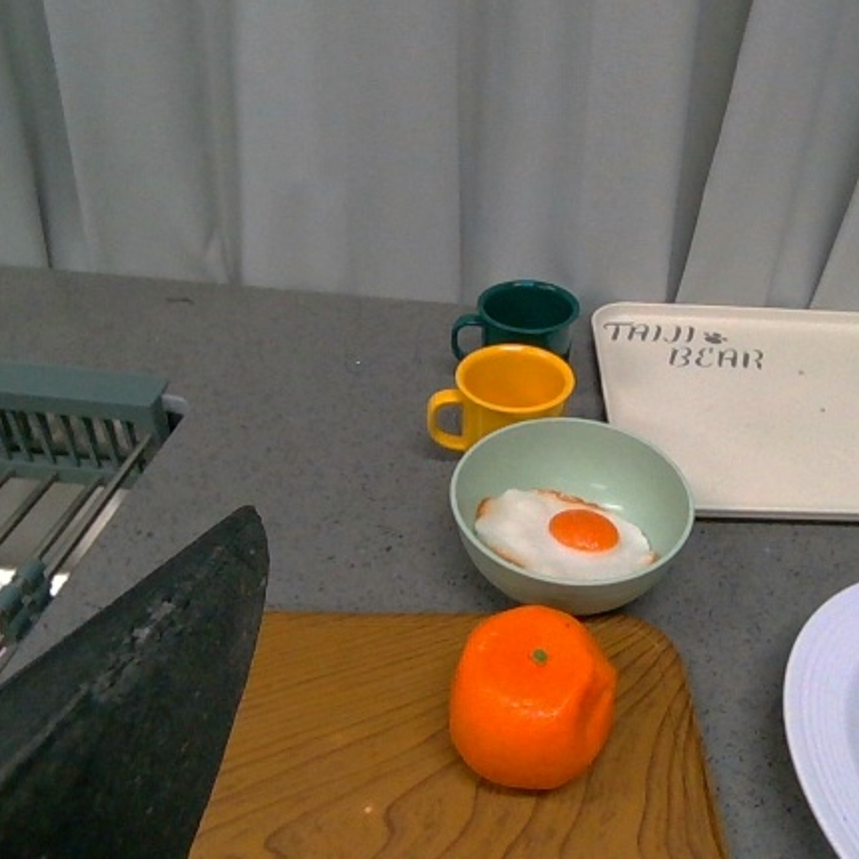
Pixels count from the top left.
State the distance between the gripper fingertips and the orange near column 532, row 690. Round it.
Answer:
Something like 0.24 m.
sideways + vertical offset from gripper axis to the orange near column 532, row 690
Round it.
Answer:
To line the gripper up with the orange near column 532, row 690 in its own frame, it should move 0.01 m left and 0.20 m down.
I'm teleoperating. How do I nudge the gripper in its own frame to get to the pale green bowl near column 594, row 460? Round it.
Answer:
Shift 0.04 m right, 0.22 m down and 0.33 m forward.
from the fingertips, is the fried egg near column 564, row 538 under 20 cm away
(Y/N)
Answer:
N
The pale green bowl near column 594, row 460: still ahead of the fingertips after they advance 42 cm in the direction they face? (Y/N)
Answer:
N
